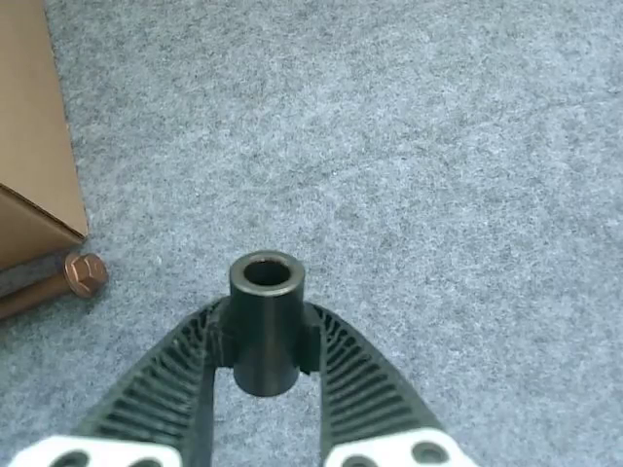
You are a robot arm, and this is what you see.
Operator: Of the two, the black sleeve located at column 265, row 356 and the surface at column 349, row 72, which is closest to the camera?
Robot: The black sleeve located at column 265, row 356
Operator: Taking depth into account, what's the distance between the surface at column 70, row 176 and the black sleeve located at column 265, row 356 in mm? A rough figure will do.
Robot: 156 mm
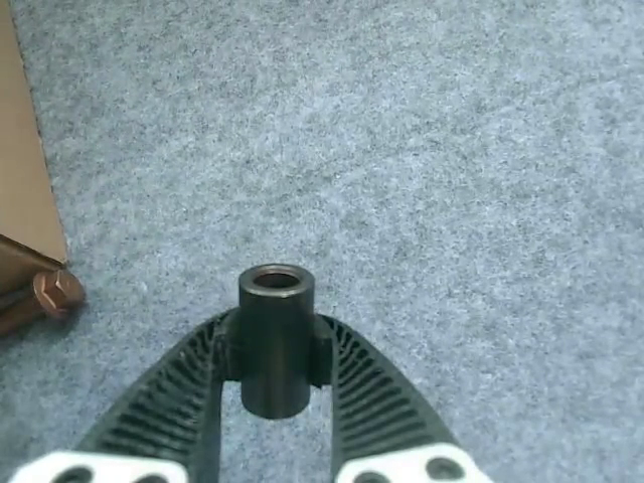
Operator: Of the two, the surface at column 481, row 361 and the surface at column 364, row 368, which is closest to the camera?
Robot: The surface at column 364, row 368
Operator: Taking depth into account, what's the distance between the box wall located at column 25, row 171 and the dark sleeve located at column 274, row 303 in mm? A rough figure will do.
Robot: 145 mm
